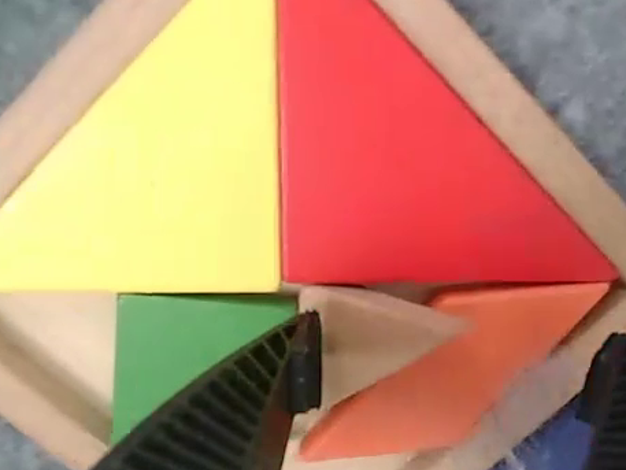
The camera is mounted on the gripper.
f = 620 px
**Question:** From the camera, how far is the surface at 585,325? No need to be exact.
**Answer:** It's about 5 in away.

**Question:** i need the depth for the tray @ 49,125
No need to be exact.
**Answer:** 5 in.

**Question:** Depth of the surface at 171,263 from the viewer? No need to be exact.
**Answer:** That's 5 in.

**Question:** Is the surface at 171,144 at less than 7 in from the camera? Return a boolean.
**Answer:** true

